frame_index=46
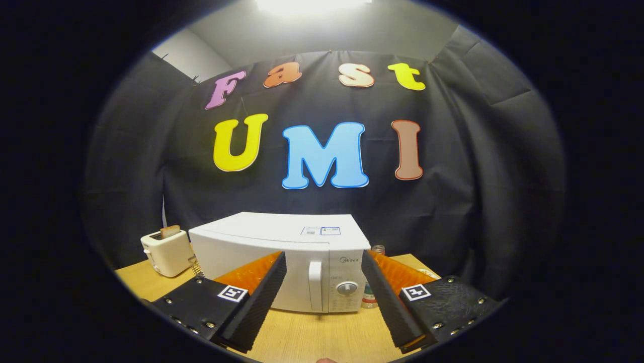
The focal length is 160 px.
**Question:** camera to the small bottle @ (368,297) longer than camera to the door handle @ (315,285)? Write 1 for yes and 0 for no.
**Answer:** 1

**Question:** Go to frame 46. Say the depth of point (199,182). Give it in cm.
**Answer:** Close to 66.8 centimeters.

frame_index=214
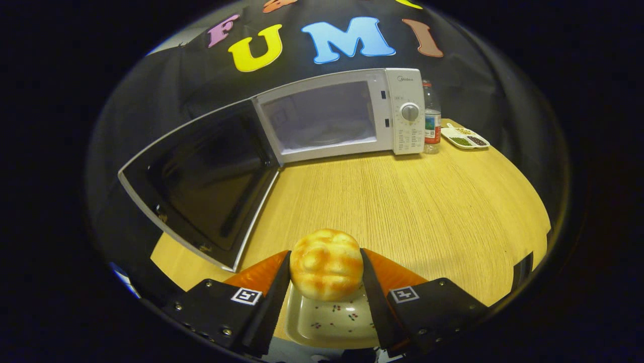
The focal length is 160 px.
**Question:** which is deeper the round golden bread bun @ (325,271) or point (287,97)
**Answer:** Point (287,97) is deeper.

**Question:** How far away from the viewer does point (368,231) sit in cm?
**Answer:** Looks like 24.8 centimeters.

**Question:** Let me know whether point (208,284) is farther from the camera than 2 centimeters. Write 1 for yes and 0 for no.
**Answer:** 1

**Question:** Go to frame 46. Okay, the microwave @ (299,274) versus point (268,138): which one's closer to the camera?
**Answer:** The microwave @ (299,274) is closer.

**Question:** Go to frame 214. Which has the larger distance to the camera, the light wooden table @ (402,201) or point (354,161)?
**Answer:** Point (354,161) is farther.

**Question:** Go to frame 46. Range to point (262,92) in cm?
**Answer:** Roughly 68.6 centimeters.

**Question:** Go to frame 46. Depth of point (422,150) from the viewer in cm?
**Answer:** 60.8 centimeters or so.

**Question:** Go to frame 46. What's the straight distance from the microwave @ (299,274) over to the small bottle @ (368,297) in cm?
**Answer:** Looks like 17.9 centimeters.

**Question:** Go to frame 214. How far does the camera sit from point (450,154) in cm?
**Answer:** I'd say 34.2 centimeters.

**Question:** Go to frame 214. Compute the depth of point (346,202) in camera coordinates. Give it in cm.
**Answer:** It's roughly 30.7 centimeters from the lens.

